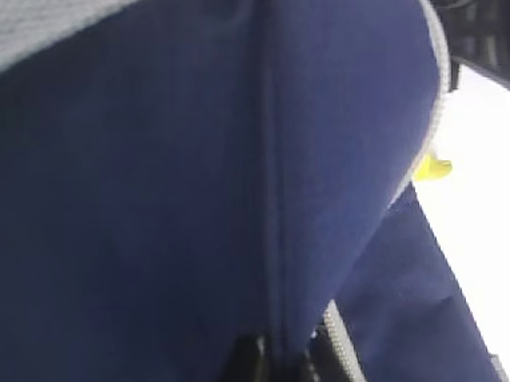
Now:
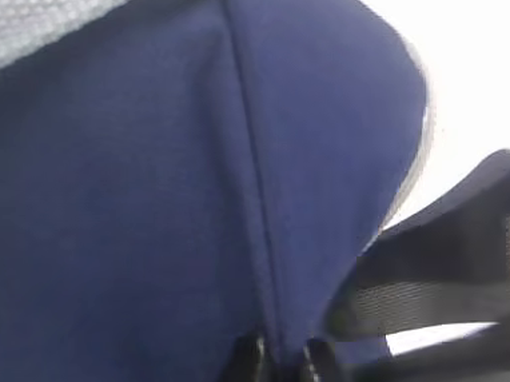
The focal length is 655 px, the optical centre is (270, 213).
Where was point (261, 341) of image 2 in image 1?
on the gripper
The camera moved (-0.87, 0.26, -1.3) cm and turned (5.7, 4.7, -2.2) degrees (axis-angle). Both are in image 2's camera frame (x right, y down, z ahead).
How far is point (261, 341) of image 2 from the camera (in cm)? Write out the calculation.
Match in image 1: it moves with the camera, so can't triangulate
Estimated depth ≈ 11.2 cm
